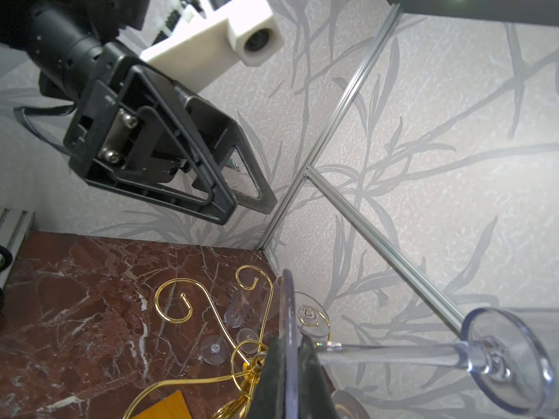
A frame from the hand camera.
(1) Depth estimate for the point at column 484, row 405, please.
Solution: About 46.2 centimetres
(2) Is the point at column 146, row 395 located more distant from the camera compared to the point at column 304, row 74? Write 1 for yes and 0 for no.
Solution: 0
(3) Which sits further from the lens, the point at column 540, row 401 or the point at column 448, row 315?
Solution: The point at column 448, row 315
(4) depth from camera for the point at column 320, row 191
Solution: About 88.8 centimetres
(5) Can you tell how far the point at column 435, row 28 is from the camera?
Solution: About 65.7 centimetres
